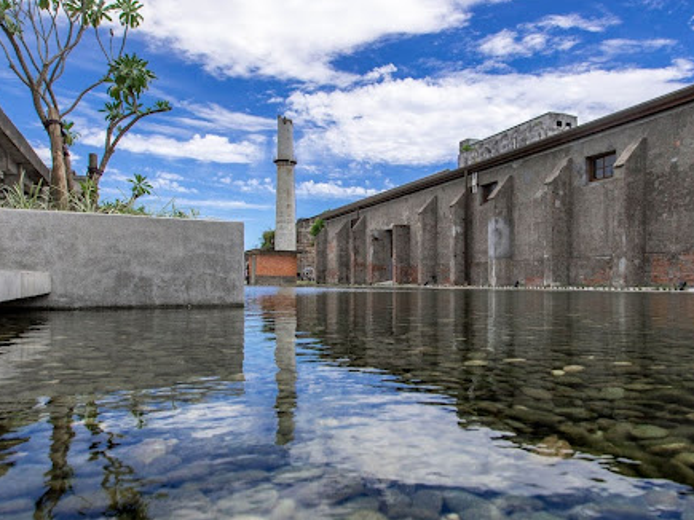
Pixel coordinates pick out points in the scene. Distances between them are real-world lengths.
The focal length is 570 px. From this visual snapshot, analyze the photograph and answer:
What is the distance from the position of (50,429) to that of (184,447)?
39 centimetres

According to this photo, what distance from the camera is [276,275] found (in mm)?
42224

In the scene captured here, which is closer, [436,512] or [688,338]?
[436,512]

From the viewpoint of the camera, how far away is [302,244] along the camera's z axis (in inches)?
1830

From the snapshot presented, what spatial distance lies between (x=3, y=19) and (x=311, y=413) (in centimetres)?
852

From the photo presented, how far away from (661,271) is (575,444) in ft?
57.7

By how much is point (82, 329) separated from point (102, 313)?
1670 millimetres

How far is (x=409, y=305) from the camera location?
7575 millimetres

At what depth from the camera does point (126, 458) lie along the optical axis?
1174 millimetres

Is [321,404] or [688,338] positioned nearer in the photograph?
[321,404]

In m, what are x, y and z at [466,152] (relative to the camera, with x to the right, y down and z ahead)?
(8.51, -7.52, 39.40)

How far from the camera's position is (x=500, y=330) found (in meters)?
3.79

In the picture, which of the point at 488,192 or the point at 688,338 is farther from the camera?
the point at 488,192

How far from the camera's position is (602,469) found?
100cm

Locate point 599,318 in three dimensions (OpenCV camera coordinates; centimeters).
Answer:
(228, 53, 488)

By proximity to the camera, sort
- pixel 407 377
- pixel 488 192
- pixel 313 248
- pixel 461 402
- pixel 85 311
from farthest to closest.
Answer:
pixel 313 248, pixel 488 192, pixel 85 311, pixel 407 377, pixel 461 402

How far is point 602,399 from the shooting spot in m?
1.57

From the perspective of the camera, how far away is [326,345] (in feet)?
10.2

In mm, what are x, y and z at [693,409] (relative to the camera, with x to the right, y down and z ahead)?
(932, 401, 1414)

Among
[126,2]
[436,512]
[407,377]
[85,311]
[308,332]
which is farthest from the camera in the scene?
[126,2]

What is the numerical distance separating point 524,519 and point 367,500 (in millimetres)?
253

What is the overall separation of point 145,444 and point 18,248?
5.16m

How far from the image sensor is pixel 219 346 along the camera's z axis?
3058 millimetres
